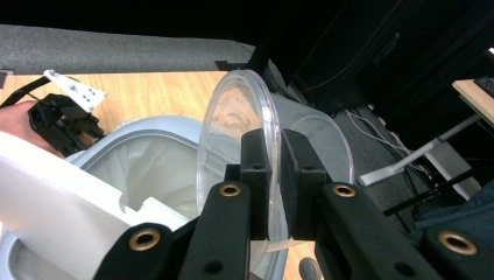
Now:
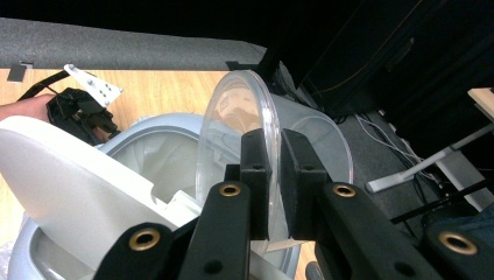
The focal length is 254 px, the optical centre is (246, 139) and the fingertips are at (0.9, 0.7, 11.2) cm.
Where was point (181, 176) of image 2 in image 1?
[169, 179]
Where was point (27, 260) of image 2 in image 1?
[6, 274]
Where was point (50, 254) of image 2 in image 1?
[32, 266]
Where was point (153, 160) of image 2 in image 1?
[138, 164]
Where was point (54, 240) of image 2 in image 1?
[35, 251]
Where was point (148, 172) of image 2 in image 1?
[134, 176]
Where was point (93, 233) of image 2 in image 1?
[77, 243]
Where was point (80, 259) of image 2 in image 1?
[64, 269]
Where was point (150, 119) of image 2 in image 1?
[134, 123]
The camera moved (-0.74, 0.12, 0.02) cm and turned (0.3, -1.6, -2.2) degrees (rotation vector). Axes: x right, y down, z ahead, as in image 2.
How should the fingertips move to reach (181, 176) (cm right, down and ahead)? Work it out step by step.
Match in image 1: (169, 179)
Lens distortion: small
Without the rotation = (169, 179) rotated by (-0.3, 1.6, 2.2) degrees = (175, 177)
Shift in x = 175 - 181 = -6 px, too small to triangulate
Estimated depth ≈ 31.9 cm
Right of the camera = (x - centre x) × depth / focal length = (181 - 246) × 31.9 / 254 = -8.2 cm
Down from the camera = (y - centre y) × depth / focal length = (176 - 139) × 31.9 / 254 = 4.6 cm
From the fingertips = (right, down, depth) - fingertips = (-8.2, 4.6, 31.9) - (0.9, 0.7, 11.2) = (-9.1, 3.9, 20.7) cm
Would closing now pinch that exact spot? no
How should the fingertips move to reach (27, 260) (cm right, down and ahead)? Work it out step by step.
Match in image 1: (6, 274)
Lens distortion: small, but the parallax is too slight for a reliable depth
Estimated depth ≈ 14.7 cm
Right of the camera ≈ -12.8 cm
Down from the camera ≈ 7.1 cm
From the fingertips = (right, down, depth) - fingertips = (-12.8, 7.1, 14.7) - (0.9, 0.7, 11.2) = (-13.7, 6.4, 3.5) cm
Would closing now pinch that exact spot? no
